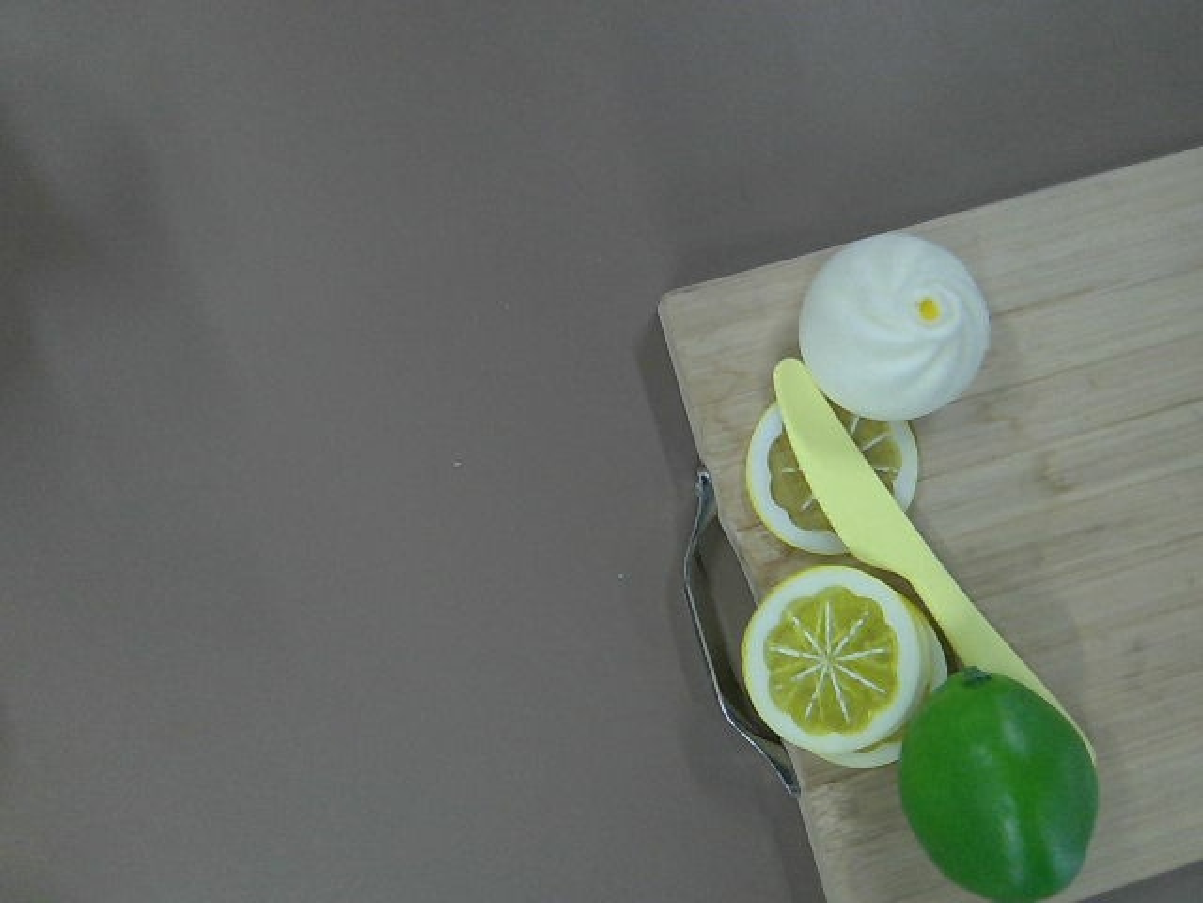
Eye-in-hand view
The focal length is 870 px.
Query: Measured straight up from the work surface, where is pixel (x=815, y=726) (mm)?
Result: ~33 millimeters
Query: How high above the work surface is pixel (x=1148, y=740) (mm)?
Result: ~16 millimeters
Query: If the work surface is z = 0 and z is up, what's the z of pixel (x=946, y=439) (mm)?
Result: ~16 millimeters
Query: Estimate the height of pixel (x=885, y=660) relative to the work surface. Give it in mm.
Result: ~33 millimeters
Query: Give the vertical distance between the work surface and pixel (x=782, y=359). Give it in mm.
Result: ~18 millimeters
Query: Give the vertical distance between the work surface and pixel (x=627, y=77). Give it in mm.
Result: ~0 millimeters
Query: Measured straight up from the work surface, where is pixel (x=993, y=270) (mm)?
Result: ~16 millimeters
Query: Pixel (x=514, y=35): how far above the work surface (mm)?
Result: ~0 millimeters
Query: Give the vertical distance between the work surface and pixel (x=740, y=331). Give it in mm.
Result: ~17 millimeters
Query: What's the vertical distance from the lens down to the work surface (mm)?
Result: ~308 millimeters
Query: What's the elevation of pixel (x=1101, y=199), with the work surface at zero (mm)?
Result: ~15 millimeters
